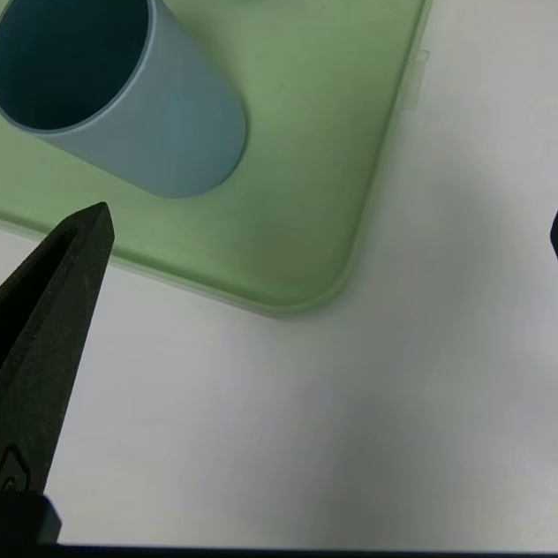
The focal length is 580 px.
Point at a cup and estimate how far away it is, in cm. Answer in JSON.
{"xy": [137, 71], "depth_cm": 19.0}
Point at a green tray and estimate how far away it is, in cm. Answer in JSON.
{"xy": [254, 243], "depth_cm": 28.1}
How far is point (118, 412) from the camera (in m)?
0.288
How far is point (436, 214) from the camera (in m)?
0.259
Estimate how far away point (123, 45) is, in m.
0.253
